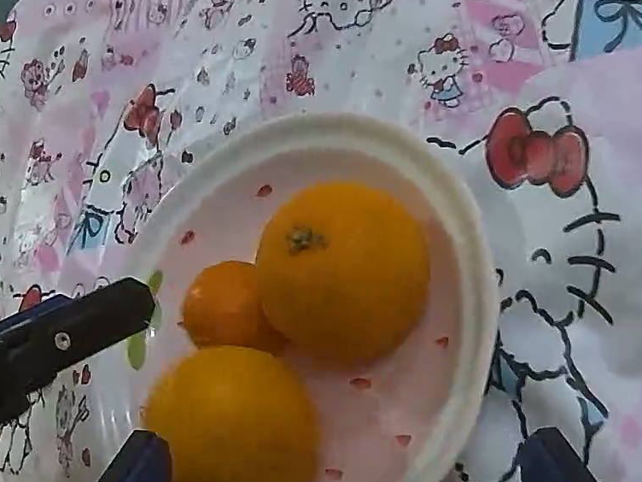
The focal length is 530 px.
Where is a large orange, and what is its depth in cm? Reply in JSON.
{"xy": [340, 255], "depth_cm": 16.5}
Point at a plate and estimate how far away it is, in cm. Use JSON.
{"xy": [397, 420], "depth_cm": 18.3}
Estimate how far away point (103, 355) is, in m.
0.260
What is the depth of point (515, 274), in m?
0.164
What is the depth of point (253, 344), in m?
0.205
